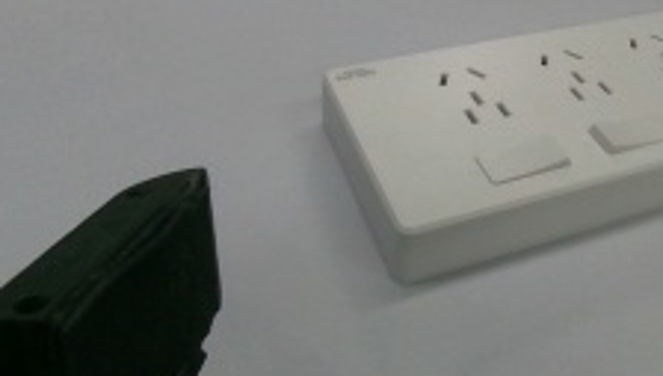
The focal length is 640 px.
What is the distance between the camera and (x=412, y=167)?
20.4cm

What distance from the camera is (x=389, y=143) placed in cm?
21.3

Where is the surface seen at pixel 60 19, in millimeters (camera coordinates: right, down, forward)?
(-126, -80, 320)

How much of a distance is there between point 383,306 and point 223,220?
64 mm

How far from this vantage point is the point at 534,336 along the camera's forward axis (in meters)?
0.19

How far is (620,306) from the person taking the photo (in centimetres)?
19.1

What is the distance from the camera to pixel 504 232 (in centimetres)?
19.9

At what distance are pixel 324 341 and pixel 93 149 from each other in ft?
0.40

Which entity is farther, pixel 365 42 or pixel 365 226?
pixel 365 42

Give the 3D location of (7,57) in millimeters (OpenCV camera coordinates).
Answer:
(-138, -57, 298)

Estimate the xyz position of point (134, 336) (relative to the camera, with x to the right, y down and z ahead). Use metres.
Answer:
(-0.021, 0.016, 0.075)

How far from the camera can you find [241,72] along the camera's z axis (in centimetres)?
28.6

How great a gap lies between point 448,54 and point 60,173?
0.15m

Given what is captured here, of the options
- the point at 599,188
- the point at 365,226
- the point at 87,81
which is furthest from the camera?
the point at 87,81

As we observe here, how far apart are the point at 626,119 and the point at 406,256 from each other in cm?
9.6

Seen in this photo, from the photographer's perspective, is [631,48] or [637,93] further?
[631,48]

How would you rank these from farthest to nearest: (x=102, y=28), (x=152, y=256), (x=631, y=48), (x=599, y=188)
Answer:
(x=102, y=28) > (x=631, y=48) > (x=599, y=188) > (x=152, y=256)

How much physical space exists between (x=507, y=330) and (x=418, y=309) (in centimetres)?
2.7

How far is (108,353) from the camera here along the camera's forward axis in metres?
0.07

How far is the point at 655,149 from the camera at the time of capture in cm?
20.6

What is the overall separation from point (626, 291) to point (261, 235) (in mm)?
120

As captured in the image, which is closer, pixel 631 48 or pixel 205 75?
pixel 631 48

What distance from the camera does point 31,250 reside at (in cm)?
22.0
